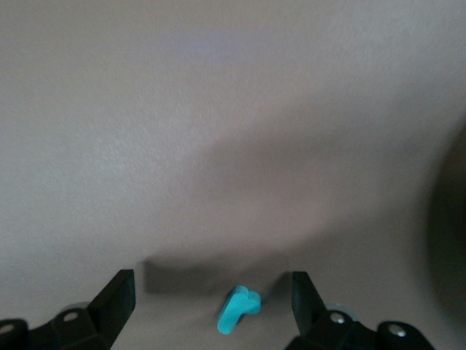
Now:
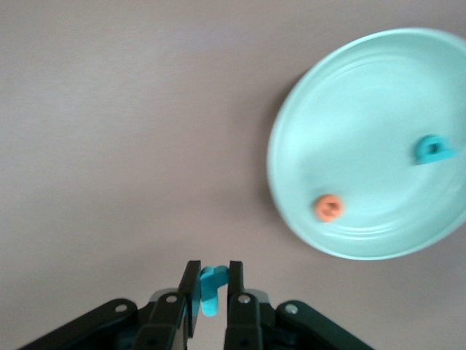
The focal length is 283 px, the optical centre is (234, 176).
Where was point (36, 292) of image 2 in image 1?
out of view
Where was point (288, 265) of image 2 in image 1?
out of view
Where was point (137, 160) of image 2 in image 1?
[218, 235]
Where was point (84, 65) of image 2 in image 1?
[140, 82]
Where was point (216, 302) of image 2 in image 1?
moved
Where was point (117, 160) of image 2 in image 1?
[183, 235]
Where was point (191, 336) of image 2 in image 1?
on the gripper
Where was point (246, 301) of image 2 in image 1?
on the gripper
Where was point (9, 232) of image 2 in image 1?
out of view
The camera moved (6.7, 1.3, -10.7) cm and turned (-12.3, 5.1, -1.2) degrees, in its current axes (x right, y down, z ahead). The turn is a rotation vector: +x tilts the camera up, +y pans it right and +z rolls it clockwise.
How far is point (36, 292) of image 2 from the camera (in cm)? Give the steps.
Match in image 1: out of view, so can't triangulate
Depth by eye: about 30.4 cm
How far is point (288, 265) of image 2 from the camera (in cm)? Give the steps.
Match in image 1: out of view, so can't triangulate
Depth by eye: about 29.6 cm
